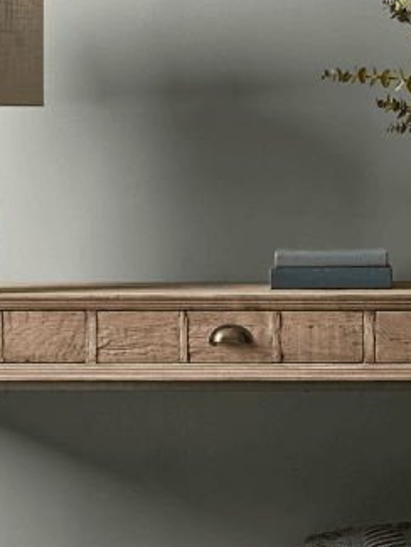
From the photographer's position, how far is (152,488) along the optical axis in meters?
2.90

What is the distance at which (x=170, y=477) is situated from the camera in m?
2.89

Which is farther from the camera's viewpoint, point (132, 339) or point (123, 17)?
point (123, 17)

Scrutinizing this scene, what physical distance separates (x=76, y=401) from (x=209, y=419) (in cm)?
31

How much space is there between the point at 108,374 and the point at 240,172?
27.1 inches

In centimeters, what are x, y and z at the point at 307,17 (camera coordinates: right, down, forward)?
(23, -58, 283)

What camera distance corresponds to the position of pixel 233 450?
2889 mm

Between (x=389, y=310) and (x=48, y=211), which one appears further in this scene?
(x=48, y=211)

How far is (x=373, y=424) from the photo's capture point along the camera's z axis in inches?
113

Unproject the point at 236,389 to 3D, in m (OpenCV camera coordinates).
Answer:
(0.06, 0.22, 2.38)

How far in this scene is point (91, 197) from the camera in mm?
2876

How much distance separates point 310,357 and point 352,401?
1.72ft

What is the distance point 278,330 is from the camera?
2.40 m

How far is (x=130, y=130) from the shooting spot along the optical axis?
113 inches

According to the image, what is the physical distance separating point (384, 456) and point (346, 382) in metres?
0.58

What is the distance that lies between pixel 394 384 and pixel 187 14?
1006 millimetres

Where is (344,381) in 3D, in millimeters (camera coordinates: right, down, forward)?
(262, 203, 2366)

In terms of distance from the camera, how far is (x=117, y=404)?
9.49 feet

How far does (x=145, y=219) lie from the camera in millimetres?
2875

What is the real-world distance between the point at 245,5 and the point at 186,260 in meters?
0.59

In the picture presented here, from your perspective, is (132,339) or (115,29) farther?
(115,29)
